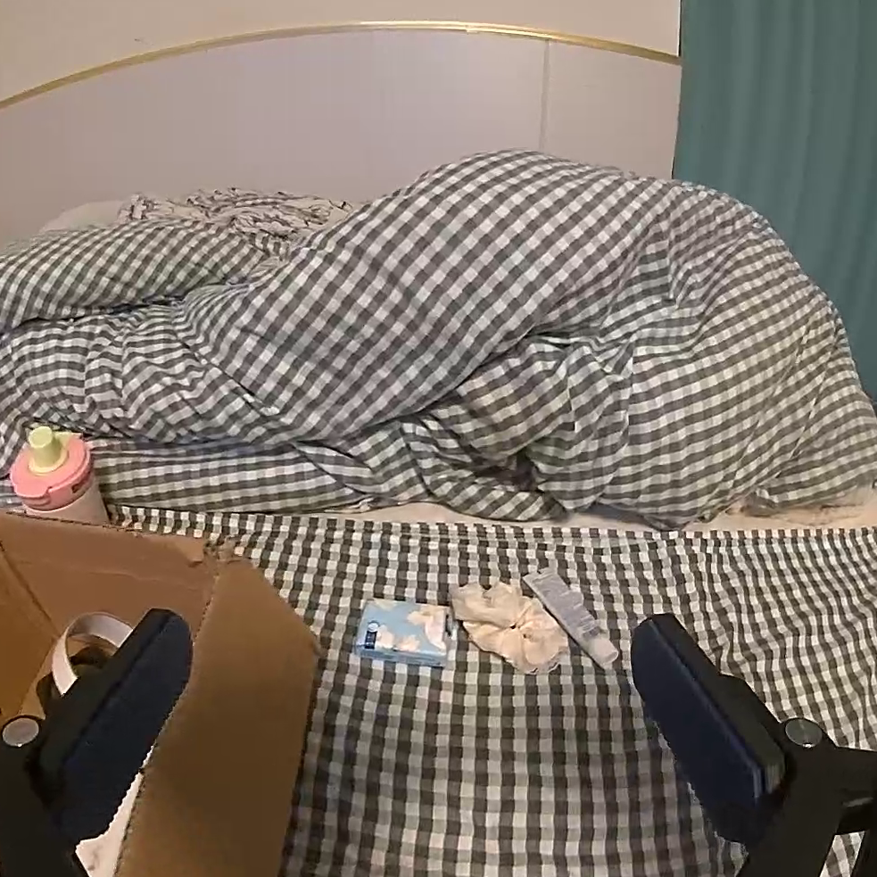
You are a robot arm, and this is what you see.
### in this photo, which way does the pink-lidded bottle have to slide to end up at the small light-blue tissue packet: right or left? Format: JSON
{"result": "right"}

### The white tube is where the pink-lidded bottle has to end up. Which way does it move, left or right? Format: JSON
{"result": "right"}

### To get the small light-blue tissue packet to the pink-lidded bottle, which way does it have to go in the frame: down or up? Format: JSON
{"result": "up"}

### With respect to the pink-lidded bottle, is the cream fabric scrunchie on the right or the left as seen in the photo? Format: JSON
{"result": "right"}

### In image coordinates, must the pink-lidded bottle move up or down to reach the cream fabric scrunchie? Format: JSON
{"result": "down"}

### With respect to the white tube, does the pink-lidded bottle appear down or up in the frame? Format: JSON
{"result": "up"}

